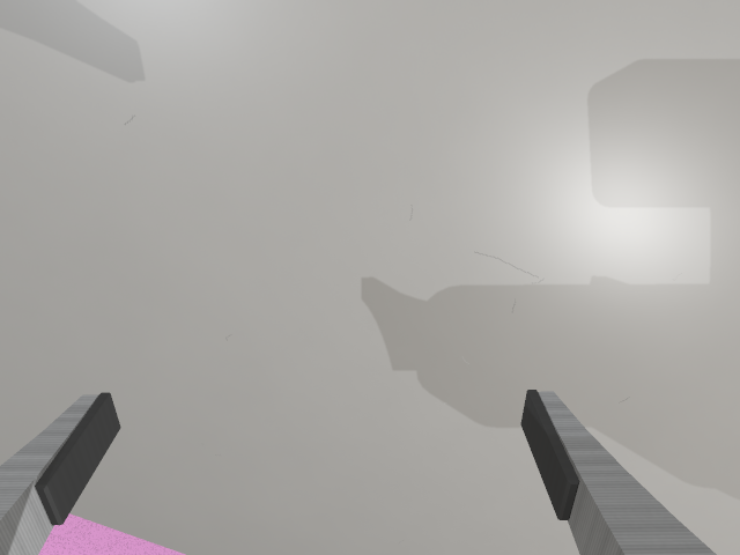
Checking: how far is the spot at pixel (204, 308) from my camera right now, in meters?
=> ~0.250 m
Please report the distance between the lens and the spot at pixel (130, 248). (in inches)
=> ~9.2 in
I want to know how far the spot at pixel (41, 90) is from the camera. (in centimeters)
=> ~20.2 cm
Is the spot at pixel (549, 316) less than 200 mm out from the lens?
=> no
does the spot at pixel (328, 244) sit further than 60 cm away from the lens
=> no
